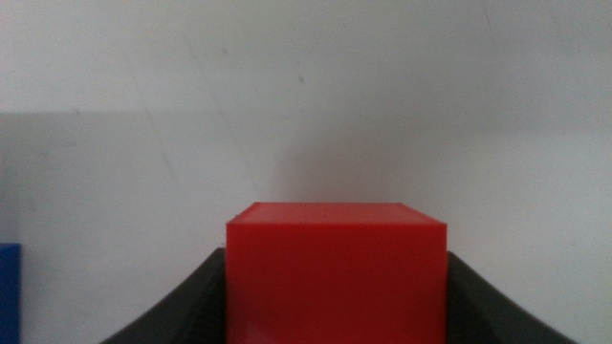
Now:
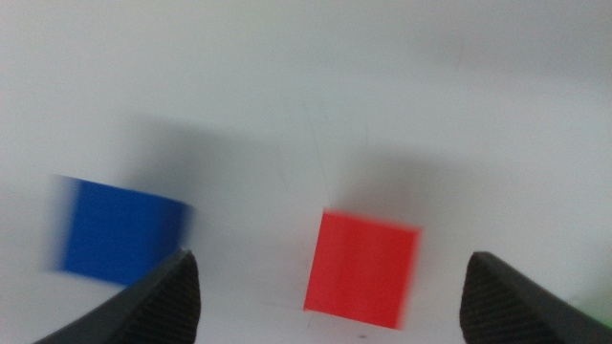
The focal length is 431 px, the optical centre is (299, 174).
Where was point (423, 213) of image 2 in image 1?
[420, 183]
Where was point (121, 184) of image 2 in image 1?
out of view
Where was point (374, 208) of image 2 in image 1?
[345, 189]
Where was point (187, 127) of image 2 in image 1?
[15, 106]
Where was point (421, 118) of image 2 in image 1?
[397, 33]
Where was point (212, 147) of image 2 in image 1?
[65, 133]
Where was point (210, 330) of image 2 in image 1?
out of view
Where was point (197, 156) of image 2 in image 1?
[42, 152]
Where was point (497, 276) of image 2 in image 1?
on the gripper
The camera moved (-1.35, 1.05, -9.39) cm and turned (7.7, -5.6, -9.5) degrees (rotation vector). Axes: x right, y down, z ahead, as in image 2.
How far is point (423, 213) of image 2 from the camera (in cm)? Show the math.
Same point in image 1: (420, 183)
Lens distortion: small
Corrected for the turn = (420, 183) rotated by (-7.7, 5.6, 9.5) degrees = (461, 267)
Shift in y = 267 - 213 = 54 px
Pixels from centre = 267 - 174 = 93 px
Depth = (focal length * move down - pixels from centre * move ahead) / shift = (431 * 1.05 - 93 * (-9.39)) / 54 = (452.55 - (-873.27)) / 54 = 1325.82 / 54 = 24.6 cm
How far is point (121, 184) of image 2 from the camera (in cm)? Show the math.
Same point in image 1: out of view, so can't triangulate
Depth: about 25.3 cm
